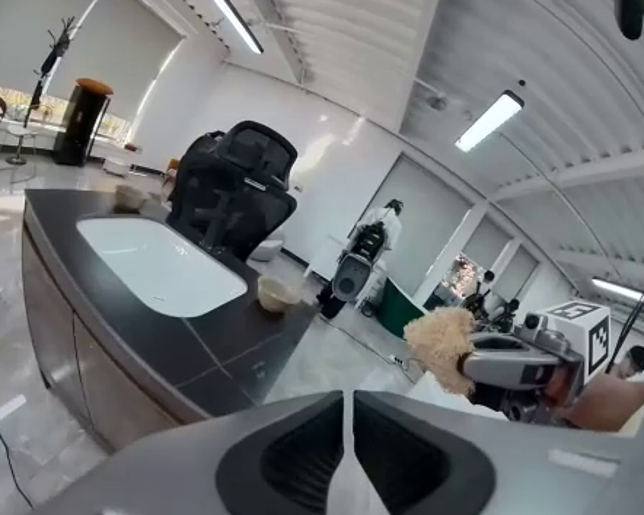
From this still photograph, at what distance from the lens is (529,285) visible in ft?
9.850

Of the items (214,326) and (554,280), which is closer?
(214,326)

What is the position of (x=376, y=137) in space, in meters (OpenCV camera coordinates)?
(0.869, -2.052, 3.444)

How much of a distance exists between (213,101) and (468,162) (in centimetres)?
471.3

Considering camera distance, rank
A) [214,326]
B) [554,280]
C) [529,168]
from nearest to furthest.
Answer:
1. [214,326]
2. [529,168]
3. [554,280]

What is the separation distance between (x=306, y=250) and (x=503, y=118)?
10.447 feet

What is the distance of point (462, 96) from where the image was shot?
178.8 centimetres

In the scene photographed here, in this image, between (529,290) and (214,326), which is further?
(529,290)

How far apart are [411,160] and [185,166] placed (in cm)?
364.6

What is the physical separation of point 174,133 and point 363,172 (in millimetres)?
3889

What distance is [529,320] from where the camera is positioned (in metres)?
0.179

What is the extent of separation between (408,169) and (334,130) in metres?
1.426

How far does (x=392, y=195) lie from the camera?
3.576 m

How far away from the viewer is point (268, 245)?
3.019 m

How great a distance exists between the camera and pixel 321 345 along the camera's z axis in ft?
6.216

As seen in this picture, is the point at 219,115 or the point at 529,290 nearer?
the point at 529,290

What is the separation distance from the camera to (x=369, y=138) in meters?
3.467

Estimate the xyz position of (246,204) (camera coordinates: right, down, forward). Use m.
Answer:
(-0.306, -0.219, 0.888)

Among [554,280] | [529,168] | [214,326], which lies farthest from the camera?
[554,280]

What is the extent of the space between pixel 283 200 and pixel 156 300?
703mm

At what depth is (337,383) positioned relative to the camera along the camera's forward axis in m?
1.512

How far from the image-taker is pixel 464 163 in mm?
2953

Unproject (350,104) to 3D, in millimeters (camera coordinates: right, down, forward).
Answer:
(404, -2571, 3304)
